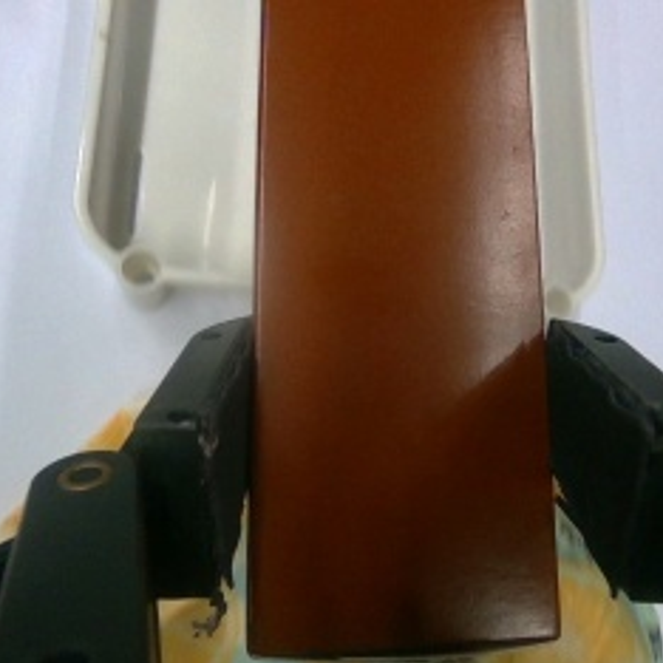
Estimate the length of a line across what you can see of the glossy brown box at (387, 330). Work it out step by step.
Actual span ≈ 4.0 cm
Opposite edges: (259, 330), (542, 330)
Span in the image = 542 - 259 = 283 px
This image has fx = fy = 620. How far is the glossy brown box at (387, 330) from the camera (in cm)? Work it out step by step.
Depth = focal length * actual span / span in the image = 620 * 4.0 / 283 = 8.8 cm
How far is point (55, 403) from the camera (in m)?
0.230
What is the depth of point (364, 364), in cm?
8.3
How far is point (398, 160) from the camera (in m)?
0.088
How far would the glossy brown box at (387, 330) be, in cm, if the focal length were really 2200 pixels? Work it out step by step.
Depth = focal length * actual span / span in the image = 2200 * 4.0 / 283 = 31.1 cm
